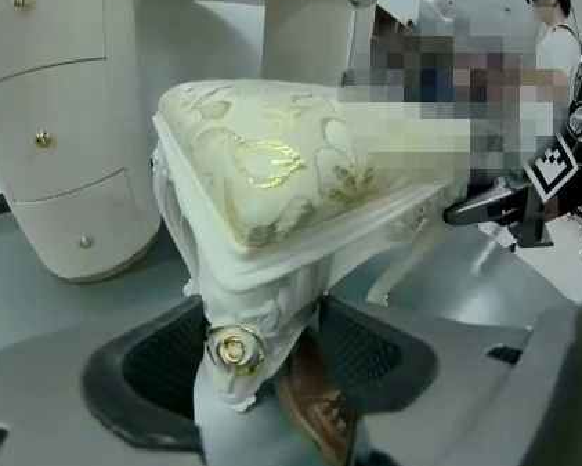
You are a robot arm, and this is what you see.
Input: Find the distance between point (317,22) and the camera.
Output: 406 millimetres
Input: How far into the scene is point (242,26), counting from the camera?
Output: 620 millimetres
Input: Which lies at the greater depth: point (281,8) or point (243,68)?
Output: point (243,68)
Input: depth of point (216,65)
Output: 679 millimetres
